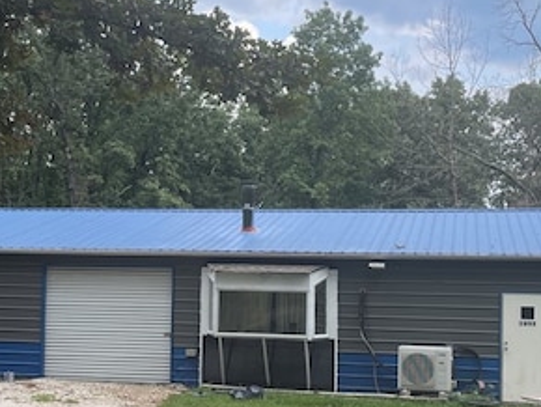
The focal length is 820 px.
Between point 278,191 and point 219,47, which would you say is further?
point 278,191

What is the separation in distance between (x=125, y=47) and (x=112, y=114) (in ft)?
85.3

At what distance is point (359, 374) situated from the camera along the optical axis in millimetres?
13197

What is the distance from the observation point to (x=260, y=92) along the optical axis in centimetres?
668

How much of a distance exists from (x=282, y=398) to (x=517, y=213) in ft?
20.8

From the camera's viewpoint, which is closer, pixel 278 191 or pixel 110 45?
pixel 110 45

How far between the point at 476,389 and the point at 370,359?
5.70ft

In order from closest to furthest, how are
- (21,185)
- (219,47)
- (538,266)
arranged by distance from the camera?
(219,47)
(538,266)
(21,185)

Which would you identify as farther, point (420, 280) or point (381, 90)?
point (381, 90)

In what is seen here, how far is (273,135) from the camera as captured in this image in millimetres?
33133

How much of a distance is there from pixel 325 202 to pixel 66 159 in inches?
379

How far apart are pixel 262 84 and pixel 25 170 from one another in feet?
83.8

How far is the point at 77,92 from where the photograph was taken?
3042 cm

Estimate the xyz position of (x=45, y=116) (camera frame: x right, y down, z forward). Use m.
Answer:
(-1.78, -0.68, 6.64)

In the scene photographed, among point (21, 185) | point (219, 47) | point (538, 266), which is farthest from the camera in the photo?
point (21, 185)

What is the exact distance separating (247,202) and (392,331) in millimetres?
4546

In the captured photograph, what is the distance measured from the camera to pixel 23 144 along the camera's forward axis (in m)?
6.30

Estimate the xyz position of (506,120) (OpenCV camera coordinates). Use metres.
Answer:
(9.65, -3.36, 33.91)

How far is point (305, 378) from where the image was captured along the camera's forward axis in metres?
13.1

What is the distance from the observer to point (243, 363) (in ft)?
43.7

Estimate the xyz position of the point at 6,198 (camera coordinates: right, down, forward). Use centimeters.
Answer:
(-962, -14, 3027)

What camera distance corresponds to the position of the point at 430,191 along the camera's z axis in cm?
3125

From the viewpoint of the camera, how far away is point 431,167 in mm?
30684
